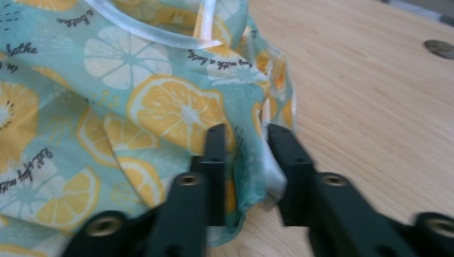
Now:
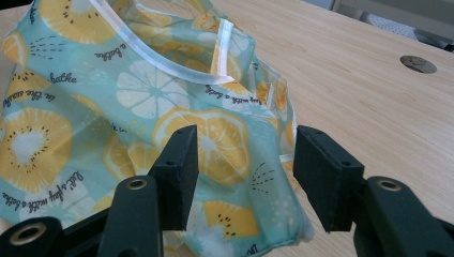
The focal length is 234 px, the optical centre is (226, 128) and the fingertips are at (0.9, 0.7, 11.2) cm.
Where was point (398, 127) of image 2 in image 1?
[417, 118]
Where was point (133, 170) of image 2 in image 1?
[110, 146]
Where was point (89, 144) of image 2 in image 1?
[58, 117]
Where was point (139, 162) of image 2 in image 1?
[116, 136]
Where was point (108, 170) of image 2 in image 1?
[81, 146]
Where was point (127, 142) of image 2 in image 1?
[102, 115]
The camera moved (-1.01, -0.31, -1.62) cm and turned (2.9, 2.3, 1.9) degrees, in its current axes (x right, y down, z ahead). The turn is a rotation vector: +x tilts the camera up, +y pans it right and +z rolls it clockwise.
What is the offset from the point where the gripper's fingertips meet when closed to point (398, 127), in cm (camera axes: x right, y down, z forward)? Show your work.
In image 1: (417, 118)
Lens distortion: small
With the camera's turn undone = (417, 118) rotated by (-2.9, -2.3, -1.9) degrees = (401, 124)
Disparity in x = 401 − 398 = 3 px, too small to triangulate
Depth by eye ≈ 25.2 cm
Right of the camera ≈ 18.8 cm
Down from the camera ≈ 0.0 cm
From the fingertips = (right, down, depth) − fingertips = (18.8, 0.0, 25.2) − (0.9, 0.7, 11.2) = (17.9, -0.7, 14.0) cm
Is that point where the fingertips would close? no
